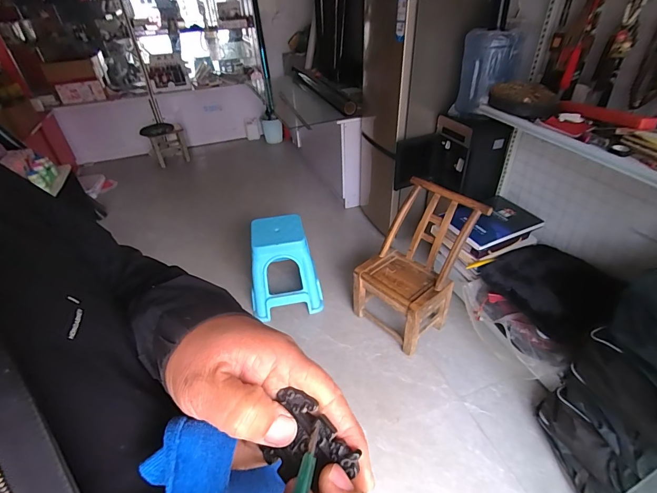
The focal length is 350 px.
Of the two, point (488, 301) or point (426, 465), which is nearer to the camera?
point (426, 465)

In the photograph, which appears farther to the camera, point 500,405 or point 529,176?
point 529,176

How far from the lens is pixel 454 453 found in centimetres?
135.1

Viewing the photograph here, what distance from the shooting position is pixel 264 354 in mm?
203

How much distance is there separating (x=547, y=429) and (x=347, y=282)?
3.963 ft

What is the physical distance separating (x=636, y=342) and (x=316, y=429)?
121.8cm

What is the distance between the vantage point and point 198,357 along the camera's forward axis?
20.5 cm

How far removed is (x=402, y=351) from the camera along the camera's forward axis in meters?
1.742

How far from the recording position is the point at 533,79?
157.8 centimetres

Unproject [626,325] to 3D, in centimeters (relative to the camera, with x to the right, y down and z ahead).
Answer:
(88.1, 23.4, 102.4)

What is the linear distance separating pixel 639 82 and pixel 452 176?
956mm

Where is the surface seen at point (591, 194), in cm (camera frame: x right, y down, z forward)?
(119.1, -23.7, 157.0)

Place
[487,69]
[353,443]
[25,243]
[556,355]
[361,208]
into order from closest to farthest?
[353,443] < [25,243] < [556,355] < [487,69] < [361,208]

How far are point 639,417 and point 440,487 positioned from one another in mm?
677

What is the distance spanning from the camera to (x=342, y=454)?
7.19 inches

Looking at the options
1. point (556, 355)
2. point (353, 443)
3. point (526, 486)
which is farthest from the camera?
point (556, 355)

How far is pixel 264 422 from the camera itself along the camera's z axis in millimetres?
187

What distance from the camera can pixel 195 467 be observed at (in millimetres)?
179

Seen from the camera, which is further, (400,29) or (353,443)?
(400,29)

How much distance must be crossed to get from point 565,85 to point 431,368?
1364mm

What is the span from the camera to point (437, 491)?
1.253 metres

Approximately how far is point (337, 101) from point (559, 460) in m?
2.526

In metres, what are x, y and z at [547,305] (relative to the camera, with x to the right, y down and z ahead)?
(0.925, 0.248, 1.462)
